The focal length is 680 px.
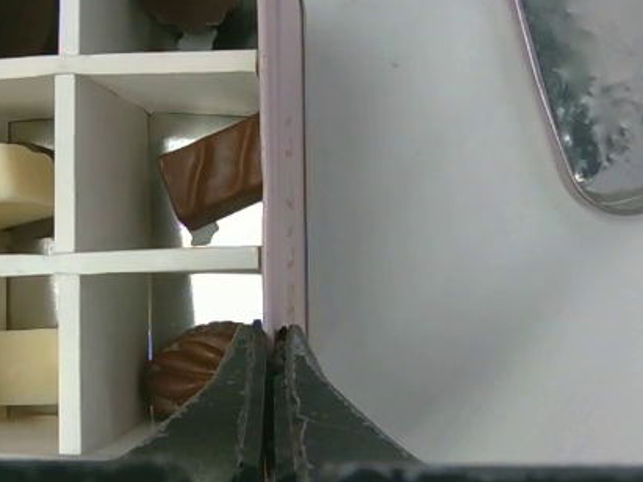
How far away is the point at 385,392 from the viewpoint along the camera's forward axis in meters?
0.239

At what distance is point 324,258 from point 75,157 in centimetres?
10.8

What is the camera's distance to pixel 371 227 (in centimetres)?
24.1

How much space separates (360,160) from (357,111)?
0.056 feet

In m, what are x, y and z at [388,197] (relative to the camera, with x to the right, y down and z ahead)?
(0.023, -0.015, 0.242)

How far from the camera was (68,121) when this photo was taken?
0.490ft

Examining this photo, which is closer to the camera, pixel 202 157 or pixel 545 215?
pixel 202 157

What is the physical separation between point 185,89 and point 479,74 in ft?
0.402

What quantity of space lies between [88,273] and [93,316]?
1.3 centimetres

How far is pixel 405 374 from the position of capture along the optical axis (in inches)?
9.46

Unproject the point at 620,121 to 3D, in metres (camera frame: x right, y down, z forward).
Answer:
(0.107, -0.043, 0.251)

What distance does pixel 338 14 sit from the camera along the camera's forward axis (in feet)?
0.794

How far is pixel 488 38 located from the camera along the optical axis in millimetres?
248

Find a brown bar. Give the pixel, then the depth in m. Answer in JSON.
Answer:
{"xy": [213, 174], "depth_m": 0.167}

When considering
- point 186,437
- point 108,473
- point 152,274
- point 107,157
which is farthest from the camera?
point 152,274

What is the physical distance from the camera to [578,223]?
0.819 feet

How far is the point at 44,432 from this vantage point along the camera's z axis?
0.547 feet

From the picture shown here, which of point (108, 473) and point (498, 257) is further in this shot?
point (498, 257)
